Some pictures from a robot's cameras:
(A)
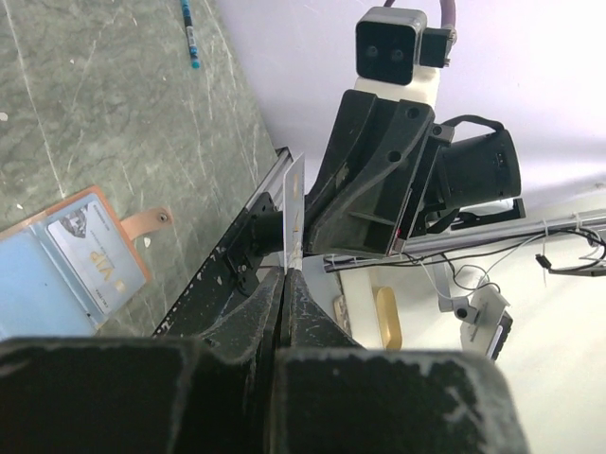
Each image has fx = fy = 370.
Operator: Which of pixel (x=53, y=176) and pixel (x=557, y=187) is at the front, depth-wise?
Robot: pixel (x=53, y=176)
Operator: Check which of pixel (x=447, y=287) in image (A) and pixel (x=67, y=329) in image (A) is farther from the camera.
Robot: pixel (x=447, y=287) in image (A)
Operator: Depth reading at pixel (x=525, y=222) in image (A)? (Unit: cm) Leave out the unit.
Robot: 78.7
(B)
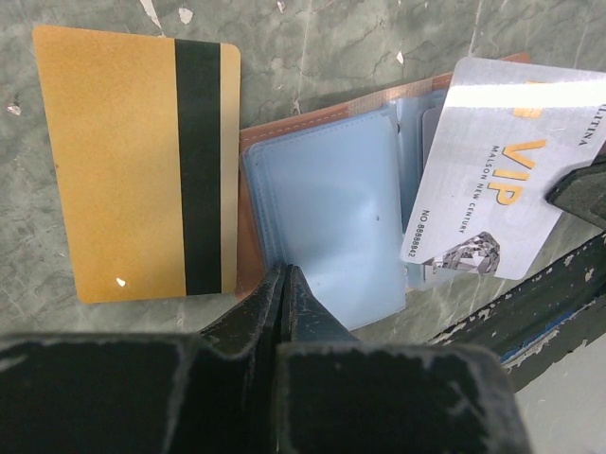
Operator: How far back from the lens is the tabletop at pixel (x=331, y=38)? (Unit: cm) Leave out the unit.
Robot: 13.0
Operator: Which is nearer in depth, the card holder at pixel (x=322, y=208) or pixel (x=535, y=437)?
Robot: card holder at pixel (x=322, y=208)
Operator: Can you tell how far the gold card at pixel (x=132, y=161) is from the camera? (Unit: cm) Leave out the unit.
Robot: 11.4
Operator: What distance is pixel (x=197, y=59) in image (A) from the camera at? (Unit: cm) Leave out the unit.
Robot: 53.4
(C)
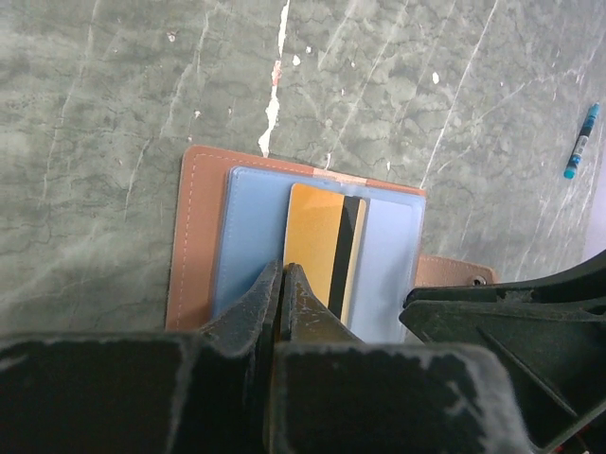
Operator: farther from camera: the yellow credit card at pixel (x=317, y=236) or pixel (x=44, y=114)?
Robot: yellow credit card at pixel (x=317, y=236)
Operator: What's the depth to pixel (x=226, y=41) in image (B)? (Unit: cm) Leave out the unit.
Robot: 11.6
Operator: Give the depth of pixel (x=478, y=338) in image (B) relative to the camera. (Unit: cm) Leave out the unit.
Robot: 24.8
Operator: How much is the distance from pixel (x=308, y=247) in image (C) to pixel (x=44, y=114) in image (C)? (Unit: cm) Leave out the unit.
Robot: 10.3
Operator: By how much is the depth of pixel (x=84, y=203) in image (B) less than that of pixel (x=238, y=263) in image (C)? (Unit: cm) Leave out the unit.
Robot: 3.0
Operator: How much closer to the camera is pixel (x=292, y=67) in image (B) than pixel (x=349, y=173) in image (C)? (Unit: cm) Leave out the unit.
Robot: 6.1
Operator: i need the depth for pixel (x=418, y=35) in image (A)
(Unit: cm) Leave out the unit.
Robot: 22.8
